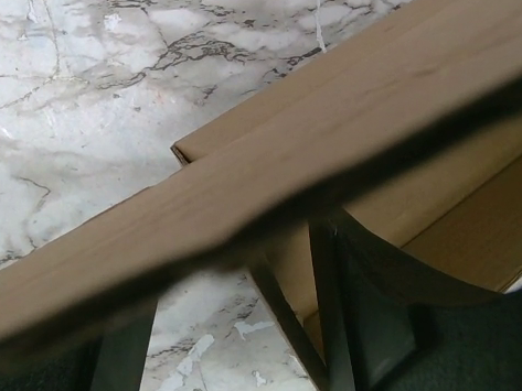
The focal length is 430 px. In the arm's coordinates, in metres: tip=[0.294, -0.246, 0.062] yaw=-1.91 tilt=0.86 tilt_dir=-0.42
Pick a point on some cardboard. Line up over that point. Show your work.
Cardboard: pixel (32, 306)
Spot straight below the gripper: (232, 190)
Error right in the picture ~ -0.033 m
Error up in the picture ~ -0.001 m
Picture right, in the arm's axes = (cos(yaw), sin(yaw)) = (cos(-1.91), sin(-1.91)) = (-0.333, -0.943)
Picture up, in the arm's axes = (-sin(yaw), cos(yaw)) = (0.943, -0.333)
Move = error right * picture right + error up * picture up = -0.033 * (-0.333, -0.943) + (-0.001) * (0.943, -0.333) = (0.010, 0.031) m
New position = tip + move = (0.294, -0.246) + (0.010, 0.031) = (0.304, -0.215) m
Distance to move = sqrt(0.010**2 + 0.031**2) = 0.033 m
Lined up already (within 0.02 m)? 0.033 >= 0.02, so no
